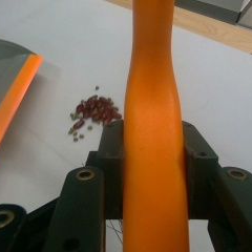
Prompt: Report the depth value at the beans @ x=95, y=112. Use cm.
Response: 28.2

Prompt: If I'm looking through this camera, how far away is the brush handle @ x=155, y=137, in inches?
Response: 3.4

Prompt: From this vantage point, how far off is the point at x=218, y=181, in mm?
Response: 71

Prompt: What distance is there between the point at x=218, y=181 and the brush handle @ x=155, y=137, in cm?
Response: 2.7

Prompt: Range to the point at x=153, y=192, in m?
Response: 0.076

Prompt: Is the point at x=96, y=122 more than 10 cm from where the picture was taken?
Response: Yes.

